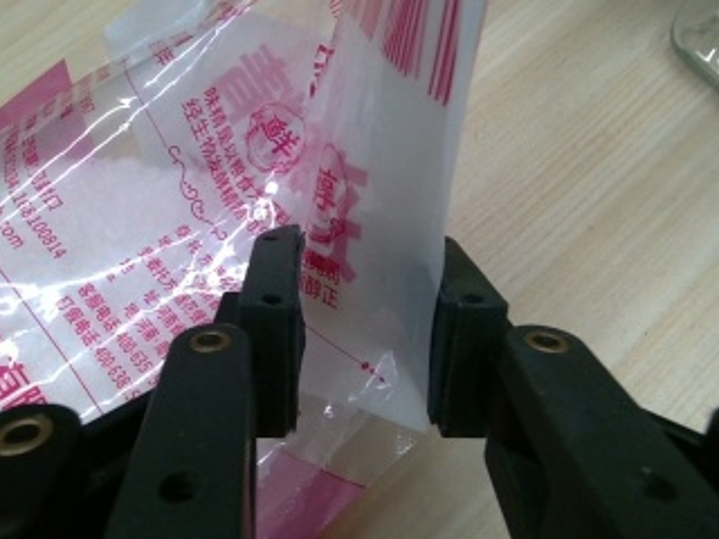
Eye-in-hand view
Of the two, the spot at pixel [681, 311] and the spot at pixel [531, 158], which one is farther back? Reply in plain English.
It's the spot at pixel [531, 158].
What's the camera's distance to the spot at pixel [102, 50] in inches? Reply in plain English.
About 7.4 inches from the camera.
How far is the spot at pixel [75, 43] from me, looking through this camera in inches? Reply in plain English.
The depth is 7.5 inches.
